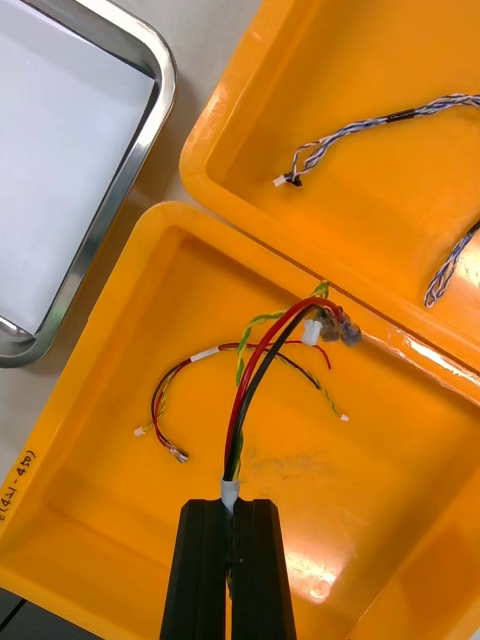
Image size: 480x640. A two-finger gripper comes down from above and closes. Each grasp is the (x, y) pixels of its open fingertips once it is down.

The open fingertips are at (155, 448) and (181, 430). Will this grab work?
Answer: Yes

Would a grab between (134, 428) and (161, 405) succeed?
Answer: No

